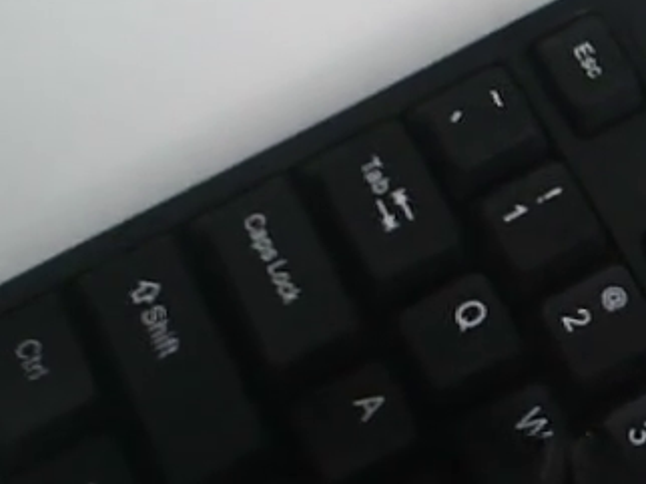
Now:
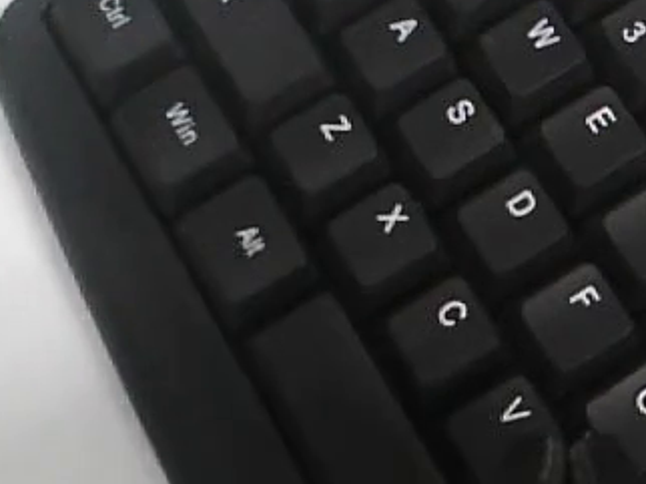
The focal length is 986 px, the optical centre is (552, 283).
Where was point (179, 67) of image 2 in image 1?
[99, 436]
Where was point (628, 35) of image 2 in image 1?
[635, 440]
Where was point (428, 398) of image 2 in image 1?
out of view
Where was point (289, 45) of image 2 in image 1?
[231, 419]
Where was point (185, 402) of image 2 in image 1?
out of view
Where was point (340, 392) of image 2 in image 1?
out of view
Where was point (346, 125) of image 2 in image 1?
out of view
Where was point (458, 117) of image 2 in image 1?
out of view
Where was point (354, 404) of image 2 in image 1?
out of view
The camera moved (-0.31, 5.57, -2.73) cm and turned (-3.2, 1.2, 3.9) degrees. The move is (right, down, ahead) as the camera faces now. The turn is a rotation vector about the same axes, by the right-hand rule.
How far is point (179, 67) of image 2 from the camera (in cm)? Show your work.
In image 1: (99, 436)
Lens distortion: small
With the camera's turn undone = (99, 436) rotated by (3.2, -1.2, -3.9) degrees = (87, 412)
Shift in y = 412 − 67 = 345 px
Pixels from centre = 412 − 283 = 129 px
Depth = (focal length × move down − pixels from centre × move ahead) / shift = (986 × 5.57 − 129 × (-2.73)) / 345 = (5492.02 − (-352.17)) / 345 = 5844.19 / 345 = 16.9 cm
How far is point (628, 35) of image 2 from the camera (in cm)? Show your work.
In image 1: (635, 440)
Lens distortion: small
With the camera's turn undone = (635, 440) rotated by (3.2, -1.2, -3.9) degrees = (622, 379)
Shift in y = 379 − 35 = 344 px
Pixels from centre = 379 − 283 = 96 px
Depth = (focal length × move down − pixels from centre × move ahead) / shift = (986 × 5.57 − 96 × (-2.73)) / 344 = (5492.02 − (-262.08)) / 344 = 5754.1 / 344 = 16.7 cm
